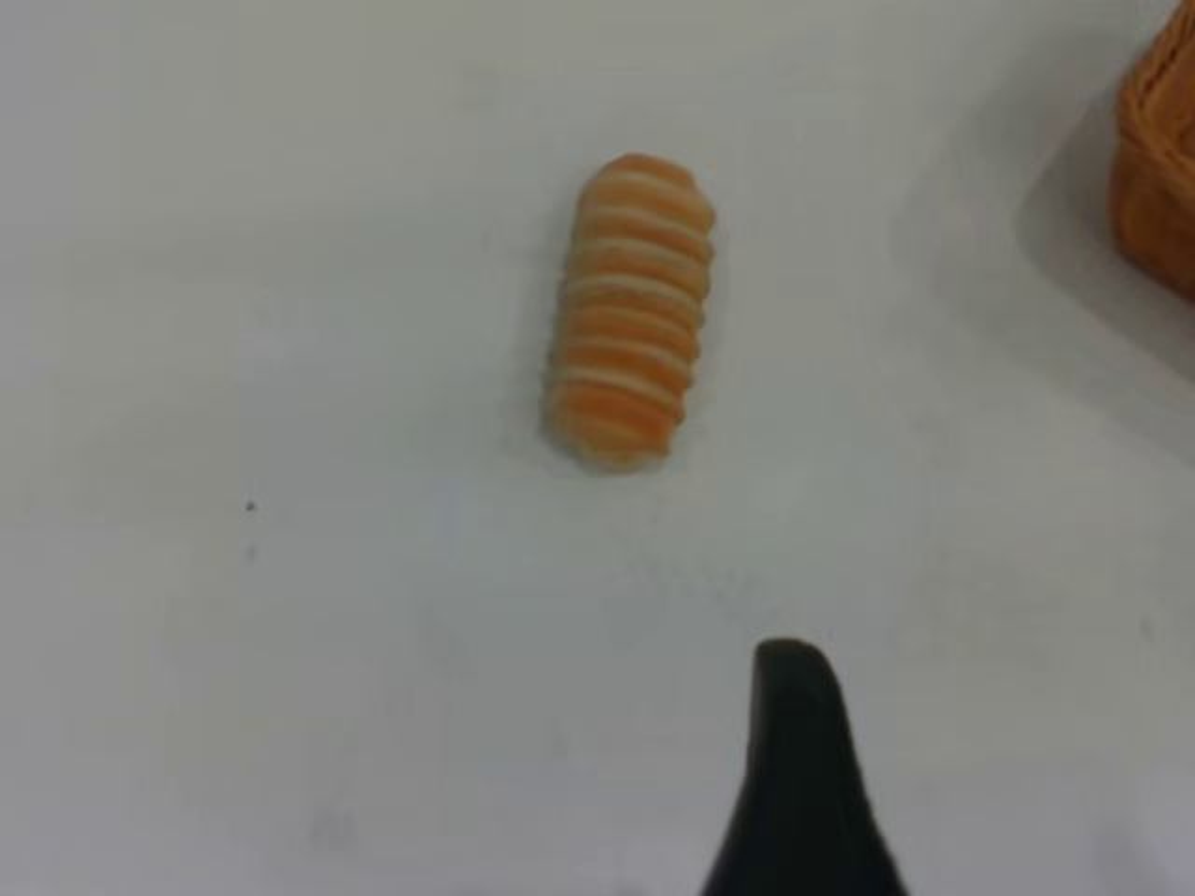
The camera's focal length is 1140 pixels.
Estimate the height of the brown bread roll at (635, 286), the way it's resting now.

38 mm.

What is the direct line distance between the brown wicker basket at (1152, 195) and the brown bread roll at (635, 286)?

225 mm.

